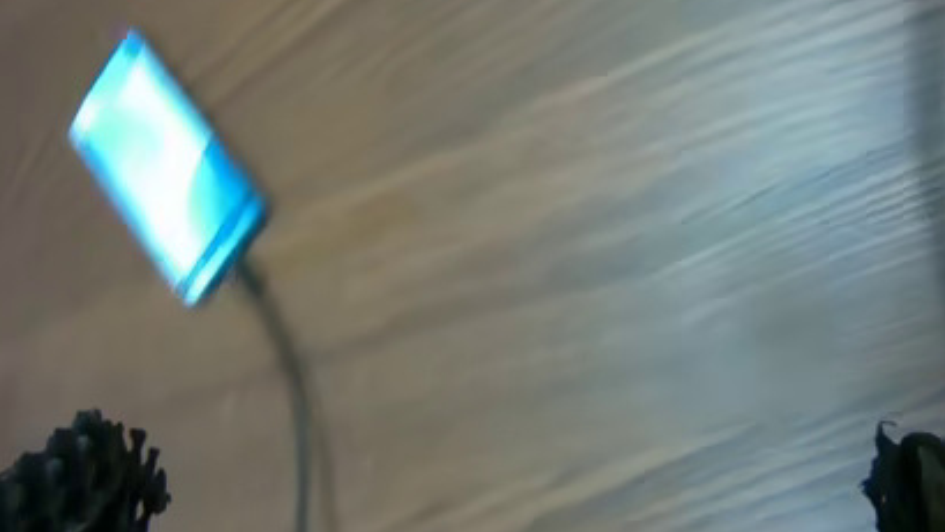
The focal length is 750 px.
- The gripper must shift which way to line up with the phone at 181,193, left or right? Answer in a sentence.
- To bring the tool in line with the phone at 181,193, nudge it left.
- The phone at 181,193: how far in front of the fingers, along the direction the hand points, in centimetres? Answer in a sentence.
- Depth-wise, along the approach, the phone at 181,193 lies in front of the fingers by 32 centimetres.
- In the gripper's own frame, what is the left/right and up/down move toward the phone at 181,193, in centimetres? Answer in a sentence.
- Aligning the claw with the phone at 181,193 in gripper coordinates takes 20 centimetres left and 11 centimetres down.
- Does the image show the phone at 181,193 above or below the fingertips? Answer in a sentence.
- In the image, the phone at 181,193 is above the fingertips.
